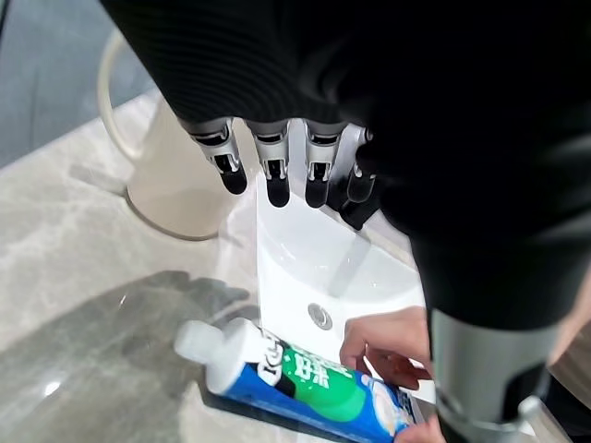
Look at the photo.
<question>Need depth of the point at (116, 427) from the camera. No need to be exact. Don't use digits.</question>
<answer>One hundred fifty-seven millimetres</answer>
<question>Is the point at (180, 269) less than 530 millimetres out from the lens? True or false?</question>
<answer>True</answer>
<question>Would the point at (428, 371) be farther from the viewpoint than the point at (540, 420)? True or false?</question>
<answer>False</answer>
